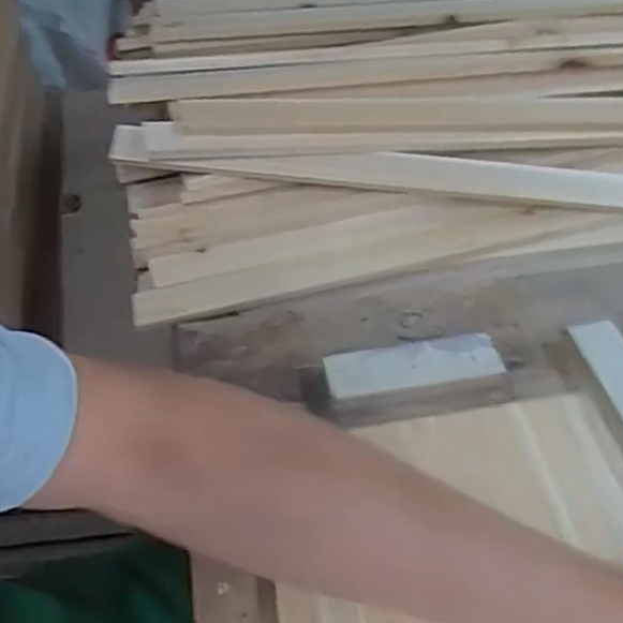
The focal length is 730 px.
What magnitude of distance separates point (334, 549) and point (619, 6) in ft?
1.827

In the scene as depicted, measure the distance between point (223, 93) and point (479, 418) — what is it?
0.283m

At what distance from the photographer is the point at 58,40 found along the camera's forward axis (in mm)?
1203

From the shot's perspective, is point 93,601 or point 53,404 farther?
point 93,601

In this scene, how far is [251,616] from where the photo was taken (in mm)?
380

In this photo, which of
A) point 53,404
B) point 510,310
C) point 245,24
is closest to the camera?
point 53,404

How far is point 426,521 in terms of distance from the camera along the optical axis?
0.954ft

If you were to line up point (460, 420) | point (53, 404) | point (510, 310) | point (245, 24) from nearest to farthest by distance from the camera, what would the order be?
point (53, 404), point (460, 420), point (510, 310), point (245, 24)

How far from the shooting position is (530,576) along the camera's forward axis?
0.275 meters

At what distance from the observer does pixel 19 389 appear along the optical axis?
0.271 m

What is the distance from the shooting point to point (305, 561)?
0.301 m

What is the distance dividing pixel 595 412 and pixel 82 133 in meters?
0.733

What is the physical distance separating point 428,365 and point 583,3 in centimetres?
39.0

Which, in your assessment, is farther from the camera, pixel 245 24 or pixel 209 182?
pixel 245 24

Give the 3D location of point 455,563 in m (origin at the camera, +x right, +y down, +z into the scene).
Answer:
(0.053, 0.092, 0.283)

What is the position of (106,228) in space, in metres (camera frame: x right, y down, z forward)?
(-0.273, -0.111, 0.946)

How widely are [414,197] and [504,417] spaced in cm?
18.0

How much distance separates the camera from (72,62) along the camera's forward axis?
120.5cm

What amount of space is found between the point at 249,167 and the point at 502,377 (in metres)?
0.223

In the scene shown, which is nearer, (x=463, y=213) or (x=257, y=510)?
(x=257, y=510)

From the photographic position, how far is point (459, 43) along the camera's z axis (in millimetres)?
571

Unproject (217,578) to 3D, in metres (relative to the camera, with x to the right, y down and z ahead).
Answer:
(-0.050, 0.139, 0.397)

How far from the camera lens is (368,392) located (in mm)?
443
